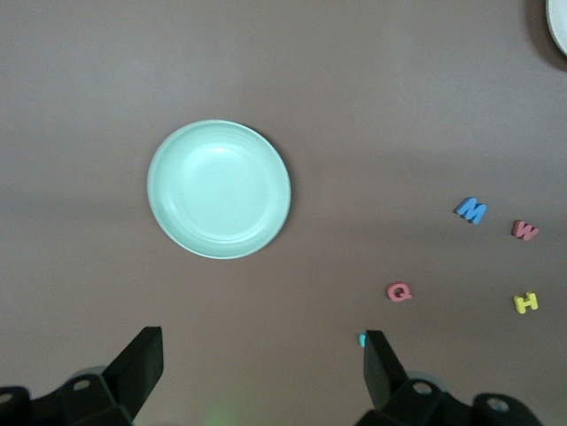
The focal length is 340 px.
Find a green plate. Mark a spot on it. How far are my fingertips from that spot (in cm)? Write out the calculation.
Where the fingertips would meet: pixel (264, 346), depth: about 16.4 cm
Green plate: pixel (219, 188), depth: about 50.4 cm
Forward = object depth - fingertip depth = 50.4 - 16.4 = 34.0 cm
Right of the fingertips: about -8.8 cm
Down from the fingertips: about -10.4 cm
Distance = sqrt(forward^2 + right^2 + down^2) = sqrt(34.0^2 + (-8.8)^2 + (-10.4)^2) = 36.6 cm
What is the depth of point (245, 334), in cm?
57.9
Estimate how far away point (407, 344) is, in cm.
58.9
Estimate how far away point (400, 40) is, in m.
0.457
